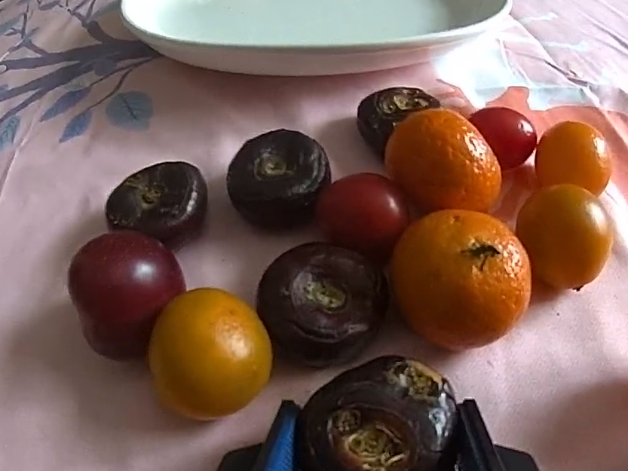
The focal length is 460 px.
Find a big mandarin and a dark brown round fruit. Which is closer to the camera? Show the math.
Big mandarin: at (457, 272), depth ≈ 12.8 cm
Dark brown round fruit: at (378, 455), depth ≈ 10.4 cm
Depths: 10.4 < 12.8
Closer to the camera: dark brown round fruit
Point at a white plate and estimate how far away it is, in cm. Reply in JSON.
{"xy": [415, 0], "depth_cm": 28.4}
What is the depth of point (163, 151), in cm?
19.4
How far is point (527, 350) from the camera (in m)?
0.153
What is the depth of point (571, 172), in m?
0.174
